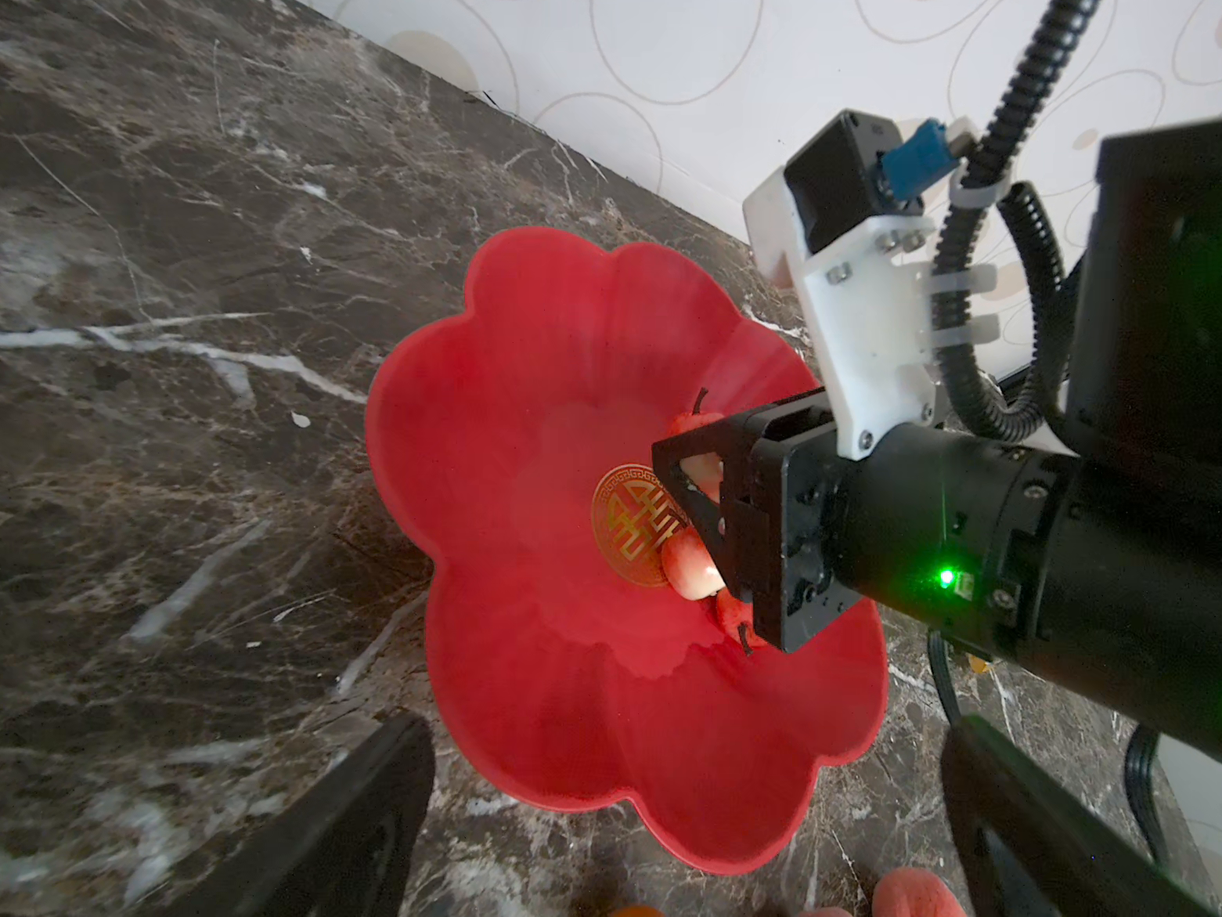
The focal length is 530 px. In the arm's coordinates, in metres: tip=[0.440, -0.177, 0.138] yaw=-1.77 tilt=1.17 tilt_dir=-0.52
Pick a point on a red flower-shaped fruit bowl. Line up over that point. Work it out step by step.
Red flower-shaped fruit bowl: at (606, 699)
Where the gripper would land: (525, 772)
Offset right in the image ~ 0.042 m
Offset up in the image ~ 0.026 m
Image right, in the arm's axes = (cos(yaw), sin(yaw)) = (cos(-1.77), sin(-1.77)) = (-0.198, -0.980)
Image up, in the arm's axes = (-sin(yaw), cos(yaw)) = (0.980, -0.198)
Move = offset right * image right + offset up * image up = 0.042 * (-0.198, -0.980) + 0.026 * (0.980, -0.198) = (0.017, -0.046) m
Goal = tip + move = (0.440, -0.177) + (0.017, -0.046) = (0.457, -0.223) m
Distance to move = sqrt(0.017**2 + (-0.046)**2) = 0.049 m
Lined up before moving (within 0.02 m)? 0.049 >= 0.02, so no
